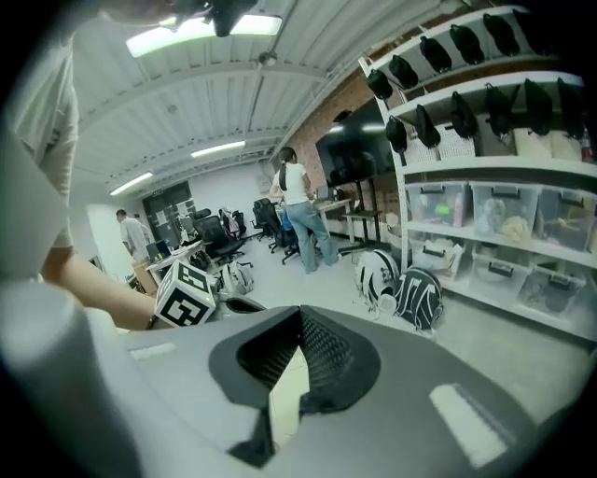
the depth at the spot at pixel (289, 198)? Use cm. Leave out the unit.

152.4

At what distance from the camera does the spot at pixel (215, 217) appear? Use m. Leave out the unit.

2.293

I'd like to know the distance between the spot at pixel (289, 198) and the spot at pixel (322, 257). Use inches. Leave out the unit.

41.5

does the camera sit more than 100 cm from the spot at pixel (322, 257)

Yep.

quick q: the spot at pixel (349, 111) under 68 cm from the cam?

Nope.

